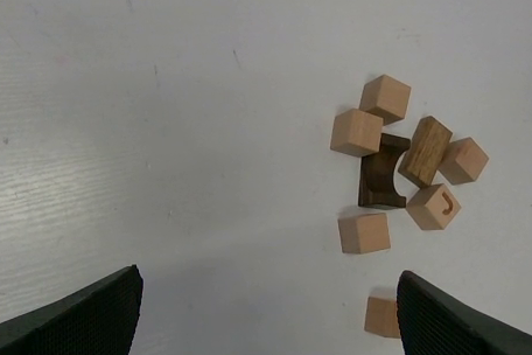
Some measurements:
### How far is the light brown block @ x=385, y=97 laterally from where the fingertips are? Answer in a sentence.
Compared with the fingertips, the light brown block @ x=385, y=97 sits off to the side by 0.087 m to the right.

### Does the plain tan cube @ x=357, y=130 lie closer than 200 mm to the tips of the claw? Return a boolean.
False

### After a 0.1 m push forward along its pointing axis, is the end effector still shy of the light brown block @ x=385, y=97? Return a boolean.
True

